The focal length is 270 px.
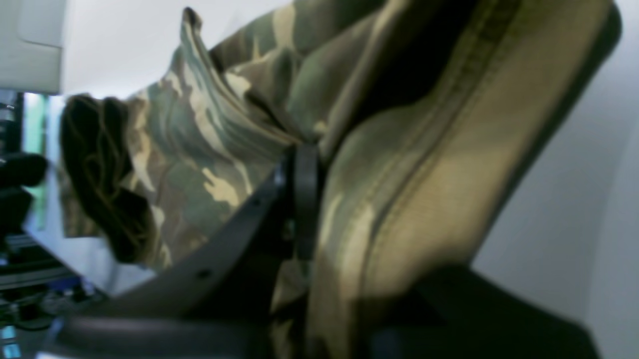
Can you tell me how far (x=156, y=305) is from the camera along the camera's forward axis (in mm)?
48

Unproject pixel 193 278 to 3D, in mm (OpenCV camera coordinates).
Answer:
(-26, 20, 56)

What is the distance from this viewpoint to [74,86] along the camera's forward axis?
0.476 meters

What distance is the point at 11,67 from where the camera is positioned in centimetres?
52.4

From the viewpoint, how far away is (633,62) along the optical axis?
0.074 metres

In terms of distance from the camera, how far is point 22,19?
0.532 meters

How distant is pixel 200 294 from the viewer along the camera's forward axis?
0.050m

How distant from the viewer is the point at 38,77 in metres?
0.551

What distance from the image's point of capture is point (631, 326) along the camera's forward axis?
0.075 metres

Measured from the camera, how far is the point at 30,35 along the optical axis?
54.1 centimetres
